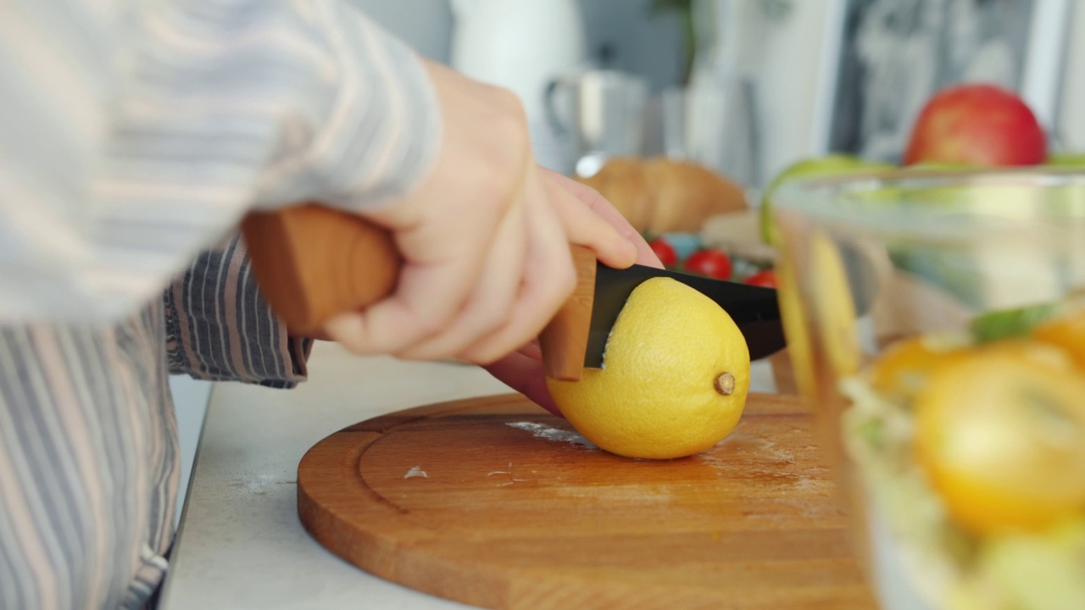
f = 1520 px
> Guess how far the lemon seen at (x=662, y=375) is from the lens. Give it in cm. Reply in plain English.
Depth: 51.8 centimetres.
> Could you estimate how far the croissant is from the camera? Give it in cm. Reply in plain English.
I'd say 109.7 centimetres.
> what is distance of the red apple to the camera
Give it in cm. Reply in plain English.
It's about 85.9 centimetres away.
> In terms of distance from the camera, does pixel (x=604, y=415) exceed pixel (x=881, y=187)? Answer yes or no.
yes
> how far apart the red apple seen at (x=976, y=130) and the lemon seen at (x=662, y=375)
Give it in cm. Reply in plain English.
I'd say 41.7 centimetres.
